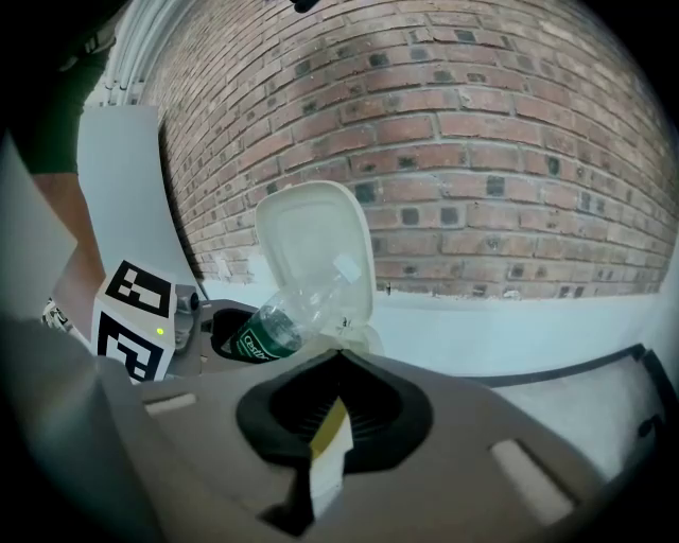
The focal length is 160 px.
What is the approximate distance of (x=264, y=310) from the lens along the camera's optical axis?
0.151 metres

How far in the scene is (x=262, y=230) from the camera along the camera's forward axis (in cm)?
23.6

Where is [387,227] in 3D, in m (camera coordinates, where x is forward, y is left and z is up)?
(0.339, -0.101, 0.097)

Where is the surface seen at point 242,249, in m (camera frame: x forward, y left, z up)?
(0.559, 0.383, 0.085)

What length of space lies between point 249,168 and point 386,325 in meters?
0.608

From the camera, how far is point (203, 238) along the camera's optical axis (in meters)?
0.648

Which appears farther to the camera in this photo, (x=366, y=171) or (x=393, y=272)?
(x=393, y=272)

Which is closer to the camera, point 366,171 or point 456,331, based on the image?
point 366,171

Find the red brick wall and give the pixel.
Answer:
(479, 139)

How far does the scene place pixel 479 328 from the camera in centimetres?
33.7

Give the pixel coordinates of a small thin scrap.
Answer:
(329, 453)

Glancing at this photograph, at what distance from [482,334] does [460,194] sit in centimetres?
36.4

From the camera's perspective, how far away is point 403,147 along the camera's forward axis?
25.4 centimetres

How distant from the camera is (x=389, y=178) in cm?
29.1

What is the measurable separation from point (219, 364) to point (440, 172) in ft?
1.376

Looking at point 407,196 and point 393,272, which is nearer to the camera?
point 407,196

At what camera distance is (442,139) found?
0.720 feet

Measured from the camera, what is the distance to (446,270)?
0.330m

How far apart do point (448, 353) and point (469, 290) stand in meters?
0.196
